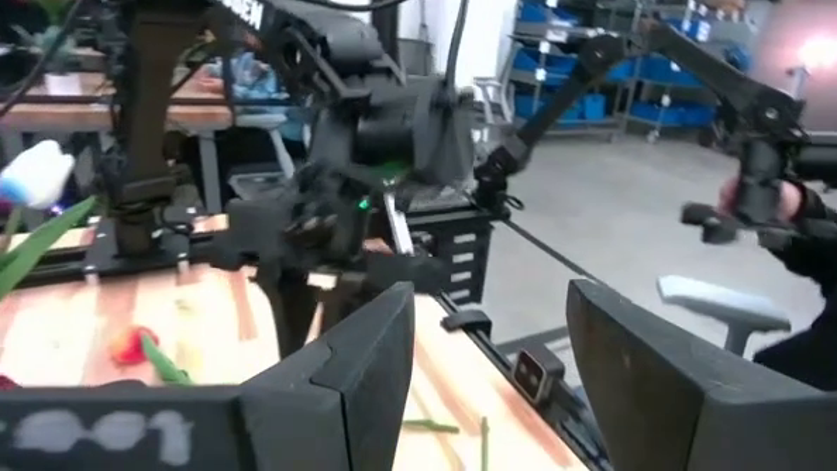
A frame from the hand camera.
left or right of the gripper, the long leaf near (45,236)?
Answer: left
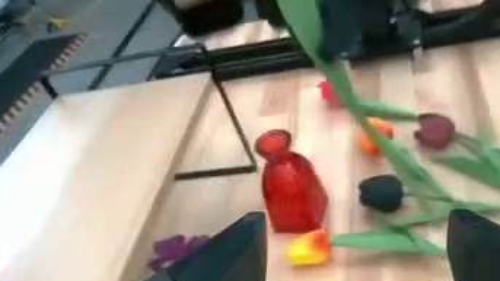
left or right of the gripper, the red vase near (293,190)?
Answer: left
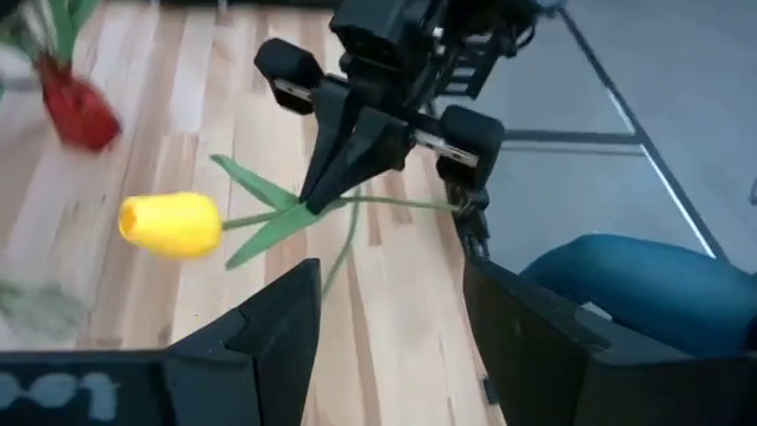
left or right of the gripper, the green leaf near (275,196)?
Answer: left
